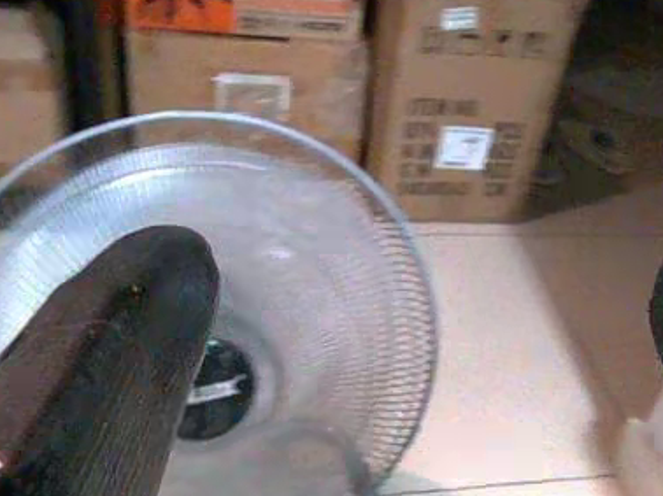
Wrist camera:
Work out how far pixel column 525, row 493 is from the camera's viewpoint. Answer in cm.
Roughly 90.9 centimeters.

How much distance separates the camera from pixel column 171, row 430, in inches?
Roughly 3.5 inches.

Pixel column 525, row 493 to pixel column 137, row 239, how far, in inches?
Roughly 35.9 inches.

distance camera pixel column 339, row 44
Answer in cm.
Roughly 119.7 centimeters.

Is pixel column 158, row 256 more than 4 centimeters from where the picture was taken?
Yes.

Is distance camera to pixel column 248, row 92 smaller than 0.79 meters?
No.

